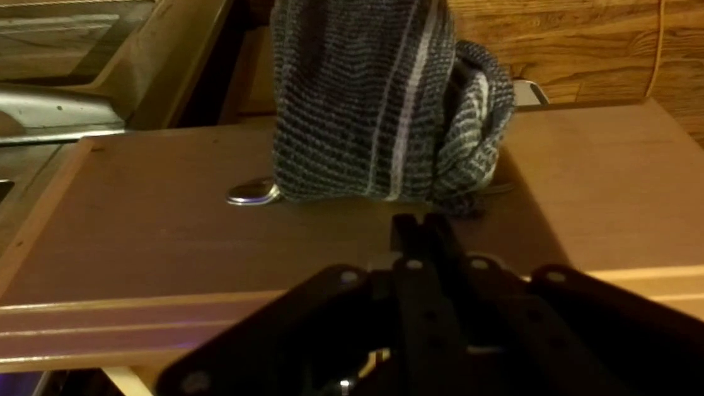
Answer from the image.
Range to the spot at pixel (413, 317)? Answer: The spot at pixel (413, 317) sits about 9.7 centimetres away.
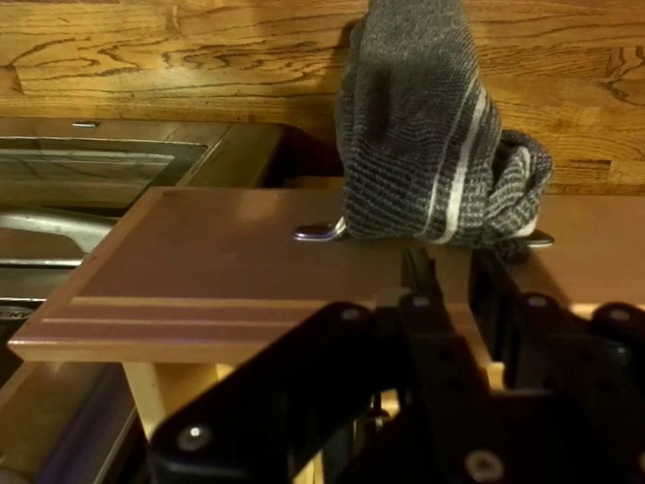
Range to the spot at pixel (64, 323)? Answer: The spot at pixel (64, 323) sits about 19.6 centimetres away.
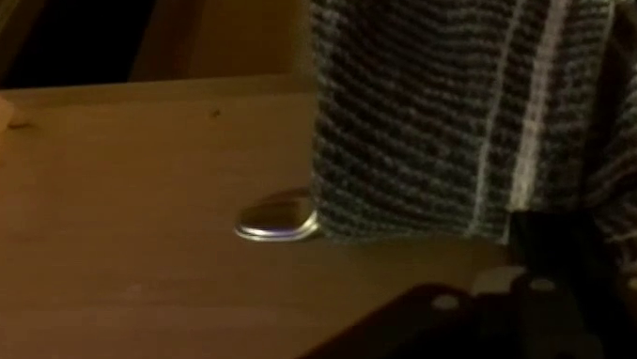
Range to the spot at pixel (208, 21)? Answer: The spot at pixel (208, 21) sits about 44.7 centimetres away.
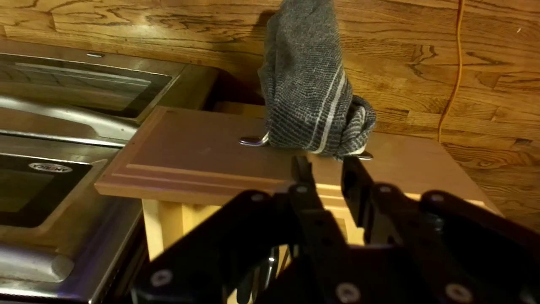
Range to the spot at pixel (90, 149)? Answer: The spot at pixel (90, 149) sits about 55.1 centimetres away.
